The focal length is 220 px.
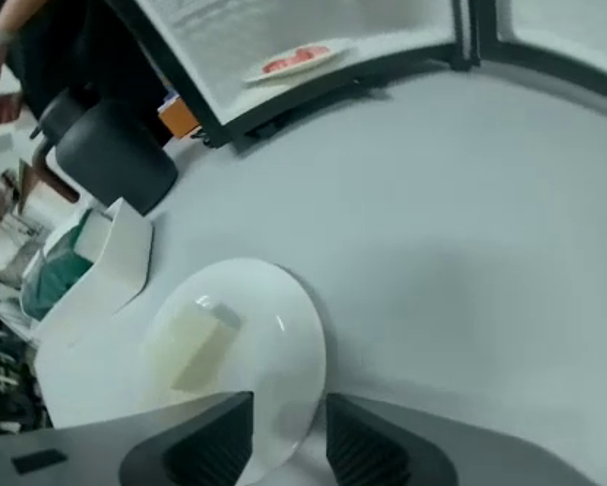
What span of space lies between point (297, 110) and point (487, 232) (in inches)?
12.12

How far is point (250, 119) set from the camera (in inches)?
10.00

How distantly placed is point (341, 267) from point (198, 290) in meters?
0.114

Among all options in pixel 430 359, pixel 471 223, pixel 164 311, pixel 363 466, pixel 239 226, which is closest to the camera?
pixel 363 466

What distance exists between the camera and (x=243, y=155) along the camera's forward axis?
11.76 inches

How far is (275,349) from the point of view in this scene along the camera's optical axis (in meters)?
0.121

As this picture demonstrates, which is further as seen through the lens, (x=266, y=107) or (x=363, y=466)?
(x=266, y=107)

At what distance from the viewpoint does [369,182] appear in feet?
0.620

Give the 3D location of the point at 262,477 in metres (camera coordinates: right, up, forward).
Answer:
(-0.021, -0.125, 0.077)

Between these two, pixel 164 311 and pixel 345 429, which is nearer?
pixel 345 429

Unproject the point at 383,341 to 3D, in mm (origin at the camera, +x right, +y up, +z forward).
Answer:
(45, -53, 110)

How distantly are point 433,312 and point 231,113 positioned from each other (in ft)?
0.915

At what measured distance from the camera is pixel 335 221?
17.4cm

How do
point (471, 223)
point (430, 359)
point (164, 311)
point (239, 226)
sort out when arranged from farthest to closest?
point (239, 226)
point (164, 311)
point (471, 223)
point (430, 359)

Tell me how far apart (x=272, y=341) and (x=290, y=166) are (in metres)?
0.186

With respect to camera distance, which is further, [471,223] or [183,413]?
[471,223]

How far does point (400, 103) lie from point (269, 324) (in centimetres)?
30.1

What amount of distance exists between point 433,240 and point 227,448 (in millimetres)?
165

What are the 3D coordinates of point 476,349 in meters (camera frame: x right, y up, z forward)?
(0.093, -0.051, 0.092)

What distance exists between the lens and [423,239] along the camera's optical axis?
0.463 feet

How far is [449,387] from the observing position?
85 mm

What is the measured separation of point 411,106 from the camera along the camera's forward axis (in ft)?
0.814

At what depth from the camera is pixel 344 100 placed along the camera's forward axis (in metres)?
0.306
